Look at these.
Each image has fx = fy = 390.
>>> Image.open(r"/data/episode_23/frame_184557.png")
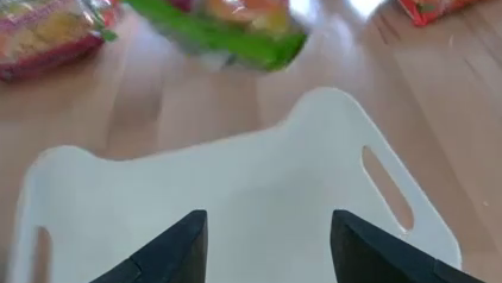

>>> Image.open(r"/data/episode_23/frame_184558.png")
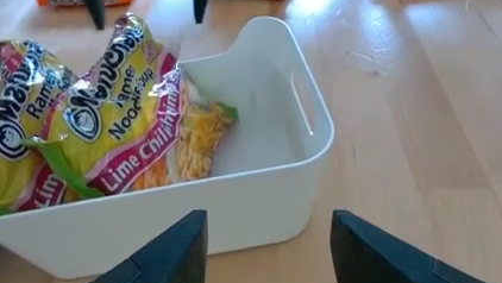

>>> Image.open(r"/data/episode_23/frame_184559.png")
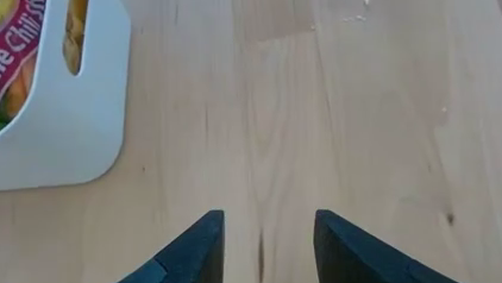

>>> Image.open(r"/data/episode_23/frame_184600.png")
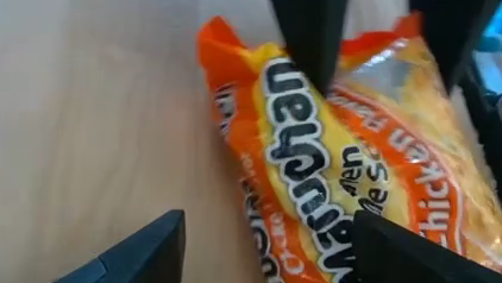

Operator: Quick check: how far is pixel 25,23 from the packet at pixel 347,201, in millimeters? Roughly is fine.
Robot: Looks like 115 mm.
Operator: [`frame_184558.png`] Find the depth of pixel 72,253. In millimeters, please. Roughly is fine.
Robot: Depth: 198 mm.
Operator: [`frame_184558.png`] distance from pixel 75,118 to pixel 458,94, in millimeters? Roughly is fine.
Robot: Straight line: 293 mm.
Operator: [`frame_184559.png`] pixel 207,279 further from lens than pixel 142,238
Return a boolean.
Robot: false
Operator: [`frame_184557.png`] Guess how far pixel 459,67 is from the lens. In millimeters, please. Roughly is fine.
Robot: It's about 391 mm away.
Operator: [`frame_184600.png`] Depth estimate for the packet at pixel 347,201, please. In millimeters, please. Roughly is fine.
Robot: 117 mm, roughly.
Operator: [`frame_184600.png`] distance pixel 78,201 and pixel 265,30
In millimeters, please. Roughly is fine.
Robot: Roughly 117 mm.
